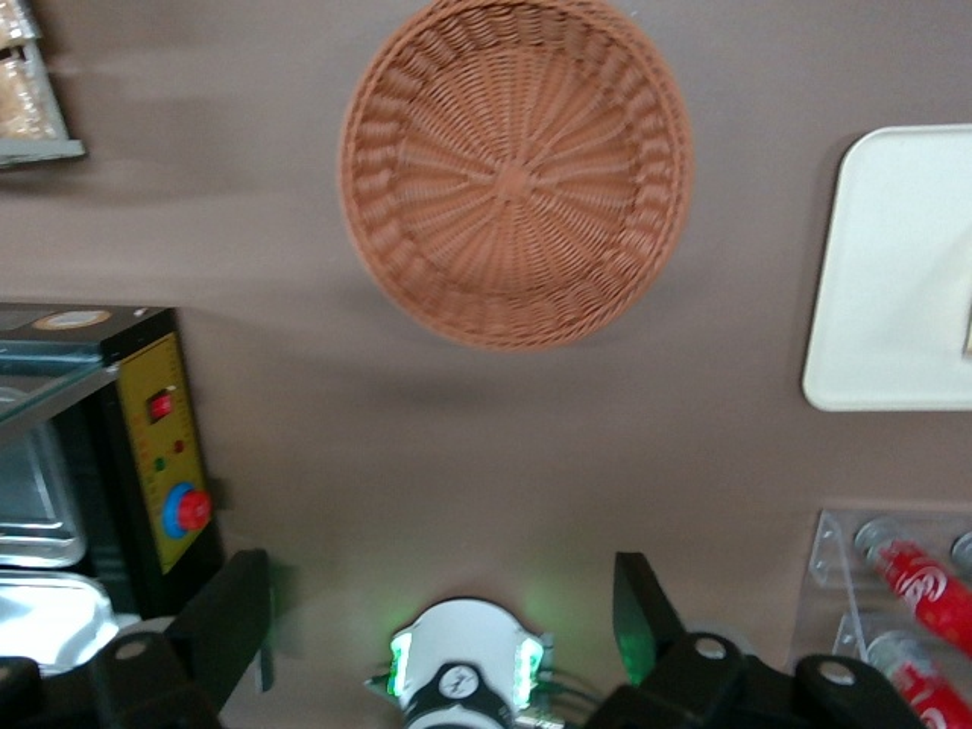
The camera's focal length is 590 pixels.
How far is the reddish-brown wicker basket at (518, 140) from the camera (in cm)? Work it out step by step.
Real size ≈ 28.8 cm
Edge pixels: (340, 174), (691, 174)
Size in pixels = 691 - 340 = 351 px
Depth = focal length · real size / size in pixels = 590 · 28.8 / 351 = 48.4 cm
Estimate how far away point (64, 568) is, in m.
0.604
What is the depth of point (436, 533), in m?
0.693
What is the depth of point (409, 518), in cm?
68.8
